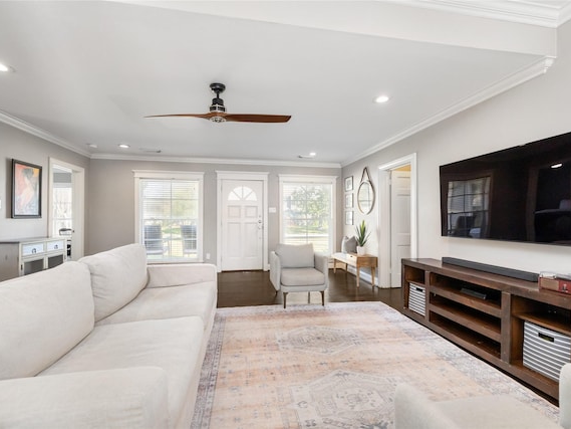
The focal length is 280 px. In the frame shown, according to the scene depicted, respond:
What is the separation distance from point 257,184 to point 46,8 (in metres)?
4.47

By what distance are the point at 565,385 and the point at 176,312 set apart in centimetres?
210

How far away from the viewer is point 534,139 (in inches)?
88.7

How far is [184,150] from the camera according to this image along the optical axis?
504 centimetres

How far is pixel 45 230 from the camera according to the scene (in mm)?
4189

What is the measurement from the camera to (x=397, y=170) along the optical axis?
462 cm

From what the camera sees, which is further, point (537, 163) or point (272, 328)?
point (272, 328)

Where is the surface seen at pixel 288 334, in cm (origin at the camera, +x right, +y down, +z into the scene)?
(3, 119, 274)

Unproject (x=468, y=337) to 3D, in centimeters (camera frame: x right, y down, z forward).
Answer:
(164, 110, 250)

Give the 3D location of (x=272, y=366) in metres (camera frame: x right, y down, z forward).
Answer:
(-0.10, 1.19, 2.16)

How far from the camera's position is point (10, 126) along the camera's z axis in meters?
3.52

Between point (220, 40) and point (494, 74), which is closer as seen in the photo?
point (220, 40)

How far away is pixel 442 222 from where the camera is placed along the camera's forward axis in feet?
10.4

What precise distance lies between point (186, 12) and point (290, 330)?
2740mm

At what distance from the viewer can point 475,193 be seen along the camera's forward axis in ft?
8.88

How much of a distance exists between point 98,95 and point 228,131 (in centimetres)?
156

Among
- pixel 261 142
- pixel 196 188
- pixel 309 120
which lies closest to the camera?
pixel 309 120

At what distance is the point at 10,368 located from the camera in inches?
40.6

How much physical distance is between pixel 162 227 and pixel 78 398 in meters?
5.28

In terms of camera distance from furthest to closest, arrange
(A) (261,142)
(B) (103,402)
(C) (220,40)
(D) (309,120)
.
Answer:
(A) (261,142) → (D) (309,120) → (C) (220,40) → (B) (103,402)

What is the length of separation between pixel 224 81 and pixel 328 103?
116 centimetres

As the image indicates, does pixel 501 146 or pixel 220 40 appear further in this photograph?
pixel 501 146

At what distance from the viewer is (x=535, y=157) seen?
85.1 inches
